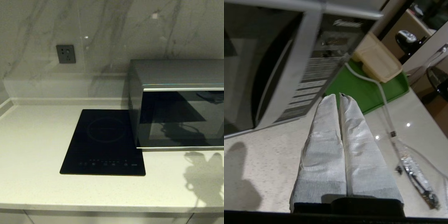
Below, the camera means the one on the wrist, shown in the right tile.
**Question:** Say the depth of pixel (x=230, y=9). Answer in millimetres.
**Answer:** Close to 139 mm.

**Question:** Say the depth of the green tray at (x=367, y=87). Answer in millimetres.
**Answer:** Close to 635 mm.

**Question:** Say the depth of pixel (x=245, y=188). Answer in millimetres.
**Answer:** Close to 315 mm.

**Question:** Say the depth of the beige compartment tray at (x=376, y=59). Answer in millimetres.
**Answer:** Close to 666 mm.

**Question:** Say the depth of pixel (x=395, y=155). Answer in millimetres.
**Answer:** Close to 566 mm.

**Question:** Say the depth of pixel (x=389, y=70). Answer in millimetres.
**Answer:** Close to 679 mm.

